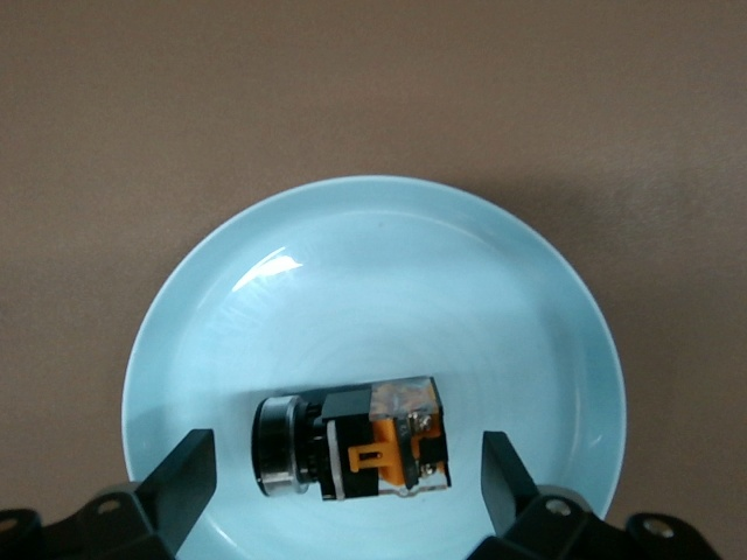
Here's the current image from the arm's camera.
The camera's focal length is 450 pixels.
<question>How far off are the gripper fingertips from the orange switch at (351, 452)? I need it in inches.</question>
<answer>0.6 inches.</answer>
